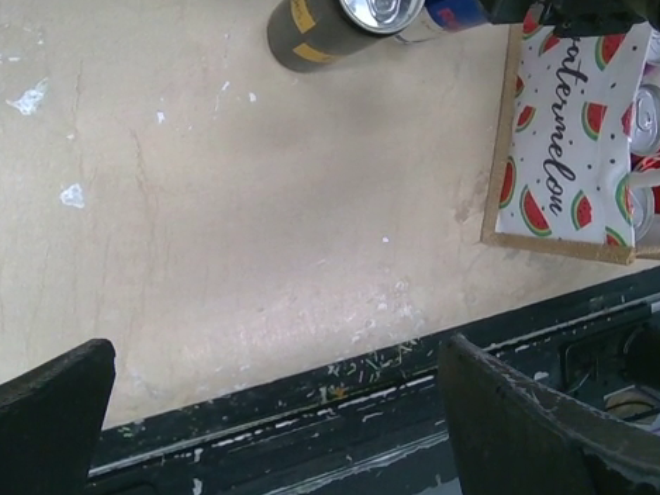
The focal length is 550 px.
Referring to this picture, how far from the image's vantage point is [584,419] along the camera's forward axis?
8.9 centimetres

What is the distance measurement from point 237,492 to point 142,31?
372 millimetres

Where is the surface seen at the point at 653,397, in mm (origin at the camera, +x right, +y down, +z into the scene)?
(365, 169, 626)

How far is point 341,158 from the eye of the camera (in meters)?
0.456

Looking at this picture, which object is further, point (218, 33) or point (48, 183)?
point (218, 33)

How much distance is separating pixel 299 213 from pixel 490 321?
226 millimetres

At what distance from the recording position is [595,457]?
7.1 centimetres

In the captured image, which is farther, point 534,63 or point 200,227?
point 534,63

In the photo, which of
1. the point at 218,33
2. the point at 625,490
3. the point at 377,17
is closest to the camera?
the point at 625,490

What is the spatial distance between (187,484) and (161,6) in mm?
371

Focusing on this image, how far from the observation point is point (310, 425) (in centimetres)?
47.4

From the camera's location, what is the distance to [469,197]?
1.668 feet

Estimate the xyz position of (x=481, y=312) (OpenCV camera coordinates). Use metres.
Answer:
(0.146, 0.063, 0.532)

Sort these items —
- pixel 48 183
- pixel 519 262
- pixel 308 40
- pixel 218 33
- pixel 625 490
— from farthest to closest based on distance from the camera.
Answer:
pixel 519 262 > pixel 218 33 > pixel 48 183 > pixel 308 40 > pixel 625 490

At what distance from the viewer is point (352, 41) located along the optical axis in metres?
0.317

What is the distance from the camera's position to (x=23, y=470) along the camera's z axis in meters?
0.098

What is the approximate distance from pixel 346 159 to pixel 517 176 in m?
0.152

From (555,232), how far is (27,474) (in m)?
0.427

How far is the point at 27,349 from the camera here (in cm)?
38.3

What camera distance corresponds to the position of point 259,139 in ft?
1.405

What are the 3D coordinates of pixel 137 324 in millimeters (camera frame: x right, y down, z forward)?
(-147, 59, 411)

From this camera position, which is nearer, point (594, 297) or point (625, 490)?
point (625, 490)

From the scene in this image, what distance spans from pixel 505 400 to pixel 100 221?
356mm
